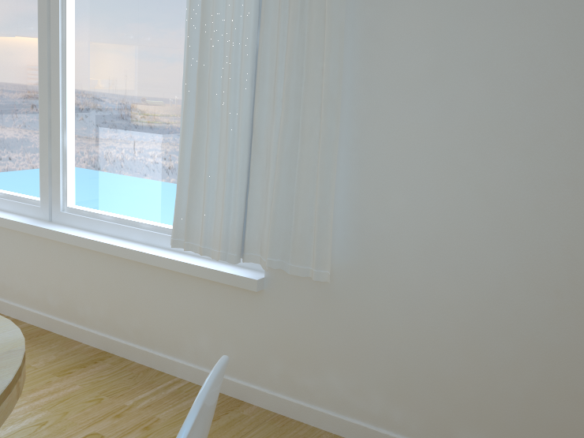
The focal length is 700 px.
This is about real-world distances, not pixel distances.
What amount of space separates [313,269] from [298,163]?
1.27 ft

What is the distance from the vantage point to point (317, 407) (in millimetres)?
2724

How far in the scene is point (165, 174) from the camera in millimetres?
3109

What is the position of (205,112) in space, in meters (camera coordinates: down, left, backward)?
(-0.41, 0.34, -2.70)

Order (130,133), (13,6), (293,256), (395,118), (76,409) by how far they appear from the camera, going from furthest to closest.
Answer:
(13,6)
(130,133)
(76,409)
(293,256)
(395,118)

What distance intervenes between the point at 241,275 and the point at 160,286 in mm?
493

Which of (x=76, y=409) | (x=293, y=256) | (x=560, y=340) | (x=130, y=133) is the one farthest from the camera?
(x=130, y=133)

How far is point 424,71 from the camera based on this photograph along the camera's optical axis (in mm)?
2298

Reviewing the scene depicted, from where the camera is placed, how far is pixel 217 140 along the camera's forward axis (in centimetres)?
268

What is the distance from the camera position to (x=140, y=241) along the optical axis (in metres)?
3.21

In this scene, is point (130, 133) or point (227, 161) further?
point (130, 133)

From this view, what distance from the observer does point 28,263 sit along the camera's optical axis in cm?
358

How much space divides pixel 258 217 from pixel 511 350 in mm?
1012

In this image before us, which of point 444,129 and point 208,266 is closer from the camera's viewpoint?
point 444,129

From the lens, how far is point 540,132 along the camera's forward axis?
2.13m

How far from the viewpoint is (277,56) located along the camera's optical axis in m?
2.50

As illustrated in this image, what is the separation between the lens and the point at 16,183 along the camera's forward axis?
369 cm

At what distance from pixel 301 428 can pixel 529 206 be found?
4.02 ft

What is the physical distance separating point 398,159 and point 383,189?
0.39 ft

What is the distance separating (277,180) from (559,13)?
1077 millimetres

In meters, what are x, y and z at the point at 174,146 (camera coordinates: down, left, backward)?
(-0.32, 0.52, -3.06)

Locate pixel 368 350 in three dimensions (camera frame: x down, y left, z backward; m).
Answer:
(0.48, -0.28, -2.56)

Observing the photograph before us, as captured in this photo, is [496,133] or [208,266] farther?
[208,266]
